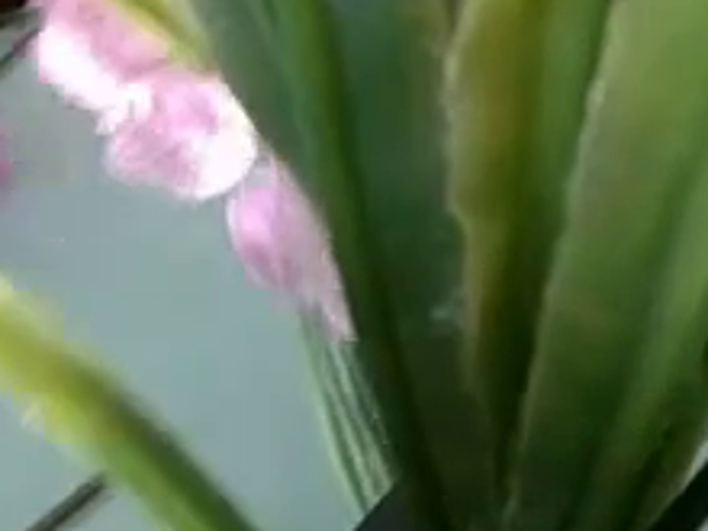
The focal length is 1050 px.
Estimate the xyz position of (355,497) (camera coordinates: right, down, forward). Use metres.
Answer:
(0.001, 0.074, 0.332)

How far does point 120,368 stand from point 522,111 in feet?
1.074

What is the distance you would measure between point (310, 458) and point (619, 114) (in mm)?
285

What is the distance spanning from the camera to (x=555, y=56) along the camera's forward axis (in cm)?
6.9

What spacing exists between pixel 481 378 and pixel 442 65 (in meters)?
0.022

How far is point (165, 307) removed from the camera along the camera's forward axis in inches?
15.61

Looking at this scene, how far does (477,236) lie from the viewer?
0.238ft

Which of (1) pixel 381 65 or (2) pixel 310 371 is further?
(2) pixel 310 371

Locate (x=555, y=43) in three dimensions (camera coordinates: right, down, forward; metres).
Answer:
(0.013, -0.015, 0.069)

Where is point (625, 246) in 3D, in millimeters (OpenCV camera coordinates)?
(19, -1, 71)

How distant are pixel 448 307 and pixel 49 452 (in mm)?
312

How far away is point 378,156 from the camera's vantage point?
2.79 inches

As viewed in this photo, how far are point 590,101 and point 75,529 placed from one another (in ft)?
0.995

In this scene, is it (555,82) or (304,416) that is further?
(304,416)

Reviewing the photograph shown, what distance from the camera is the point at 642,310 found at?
7.2 cm

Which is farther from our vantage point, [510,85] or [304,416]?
[304,416]

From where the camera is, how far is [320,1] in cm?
6.8

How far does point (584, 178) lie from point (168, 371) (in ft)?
1.047

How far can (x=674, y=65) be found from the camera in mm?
68

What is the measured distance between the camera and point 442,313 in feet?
0.242

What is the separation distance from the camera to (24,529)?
33.9 centimetres
